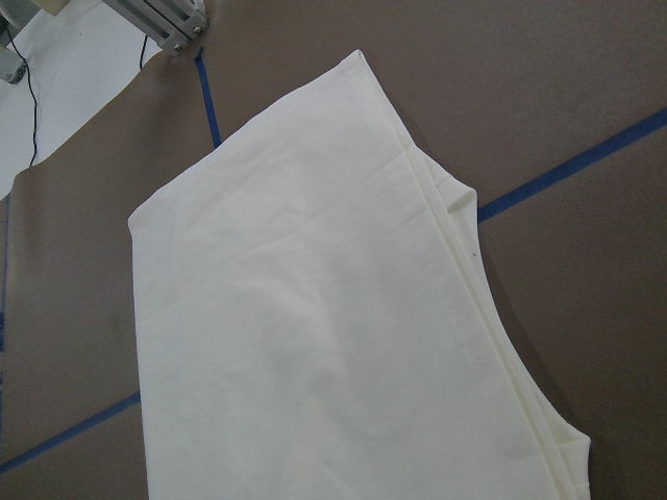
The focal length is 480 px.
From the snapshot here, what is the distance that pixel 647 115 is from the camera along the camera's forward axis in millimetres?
289

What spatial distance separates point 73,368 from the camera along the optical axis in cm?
51.8

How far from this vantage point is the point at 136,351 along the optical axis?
0.473 meters

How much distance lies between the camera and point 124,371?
1.553ft

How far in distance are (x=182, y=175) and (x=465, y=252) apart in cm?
31.8

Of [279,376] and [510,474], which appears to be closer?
[510,474]

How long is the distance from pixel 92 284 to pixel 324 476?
0.363m

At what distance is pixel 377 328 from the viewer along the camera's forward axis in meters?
0.339

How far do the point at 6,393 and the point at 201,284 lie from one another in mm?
328

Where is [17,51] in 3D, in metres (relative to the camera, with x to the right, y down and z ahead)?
(-0.777, -0.482, 1.172)

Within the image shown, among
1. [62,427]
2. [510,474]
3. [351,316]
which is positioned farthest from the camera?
[62,427]

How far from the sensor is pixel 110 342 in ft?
1.630

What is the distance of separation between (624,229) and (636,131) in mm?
62

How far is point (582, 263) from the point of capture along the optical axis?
0.934 feet

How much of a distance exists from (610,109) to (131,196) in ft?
1.569

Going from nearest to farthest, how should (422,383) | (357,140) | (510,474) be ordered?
(510,474) < (422,383) < (357,140)

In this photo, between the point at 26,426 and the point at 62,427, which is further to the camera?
the point at 26,426

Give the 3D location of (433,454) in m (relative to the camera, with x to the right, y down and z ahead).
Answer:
(0.060, 0.127, 0.295)

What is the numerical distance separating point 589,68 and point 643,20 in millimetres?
42

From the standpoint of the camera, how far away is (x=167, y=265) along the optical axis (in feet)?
1.578

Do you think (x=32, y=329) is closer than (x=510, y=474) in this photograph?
No

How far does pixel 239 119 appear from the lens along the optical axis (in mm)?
491

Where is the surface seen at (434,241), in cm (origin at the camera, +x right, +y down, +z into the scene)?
(6.9, -0.5, 33.6)
